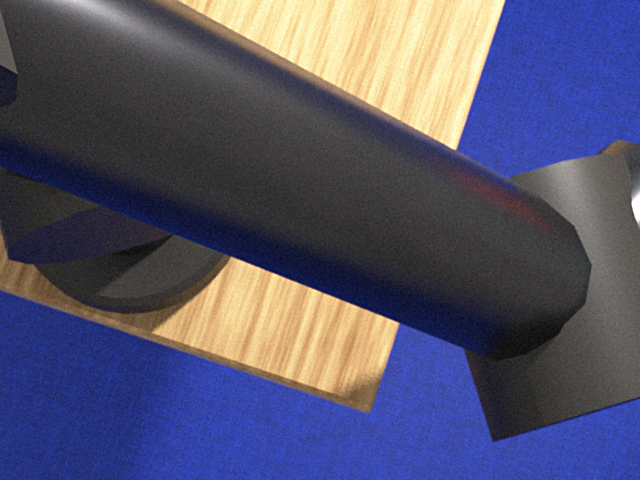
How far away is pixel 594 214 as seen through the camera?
62.5 centimetres

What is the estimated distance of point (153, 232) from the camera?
2.141 ft

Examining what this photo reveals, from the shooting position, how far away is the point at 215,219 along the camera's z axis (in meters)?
0.495

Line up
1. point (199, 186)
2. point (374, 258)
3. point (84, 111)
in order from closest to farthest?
point (84, 111), point (199, 186), point (374, 258)

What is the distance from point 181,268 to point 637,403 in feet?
3.148

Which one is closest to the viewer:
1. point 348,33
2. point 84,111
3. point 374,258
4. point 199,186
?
point 84,111

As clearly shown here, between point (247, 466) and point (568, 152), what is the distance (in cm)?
50.2

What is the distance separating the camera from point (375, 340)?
2.607 feet

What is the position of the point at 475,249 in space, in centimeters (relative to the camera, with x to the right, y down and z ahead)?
(5.9, 0.4, 56.4)

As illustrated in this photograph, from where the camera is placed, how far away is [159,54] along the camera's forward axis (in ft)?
1.495

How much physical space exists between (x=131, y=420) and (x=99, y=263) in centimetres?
86.2

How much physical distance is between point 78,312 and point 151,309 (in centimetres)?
4.3

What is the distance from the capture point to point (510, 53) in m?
1.684

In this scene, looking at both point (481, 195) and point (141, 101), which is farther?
point (481, 195)

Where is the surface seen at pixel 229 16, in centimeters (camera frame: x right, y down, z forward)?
(-5.1, -12.5, 82.7)

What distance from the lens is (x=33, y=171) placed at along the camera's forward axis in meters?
0.461

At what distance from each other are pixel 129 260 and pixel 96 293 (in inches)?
0.95

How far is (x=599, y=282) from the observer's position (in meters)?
0.617

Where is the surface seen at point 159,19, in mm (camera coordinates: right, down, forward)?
(-50, -69, 462)

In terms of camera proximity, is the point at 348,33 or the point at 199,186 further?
the point at 348,33

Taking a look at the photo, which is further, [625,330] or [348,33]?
[348,33]

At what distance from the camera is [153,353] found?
1.616m

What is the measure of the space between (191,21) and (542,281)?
19.7 cm
